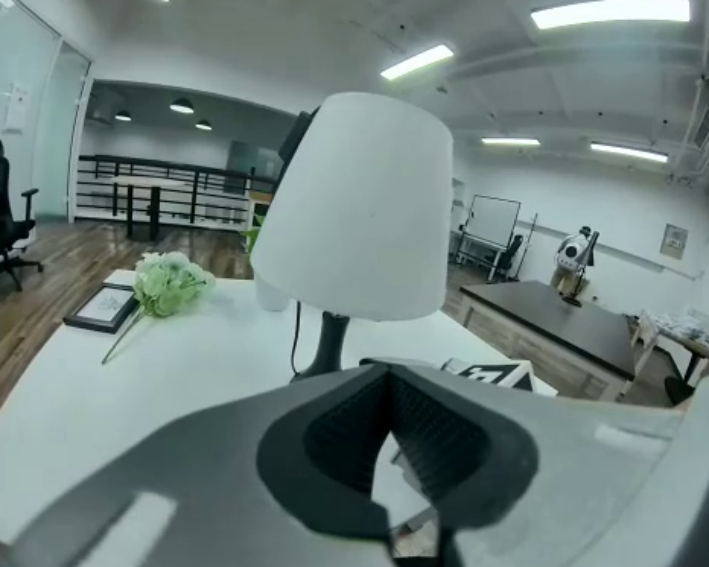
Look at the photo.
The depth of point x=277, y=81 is 259.4 cm.
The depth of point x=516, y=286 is 120.3 cm.
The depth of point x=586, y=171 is 286.9 cm.
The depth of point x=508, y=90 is 227.4 cm.
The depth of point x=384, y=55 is 239.5 cm.
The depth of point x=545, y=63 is 139.7 cm.
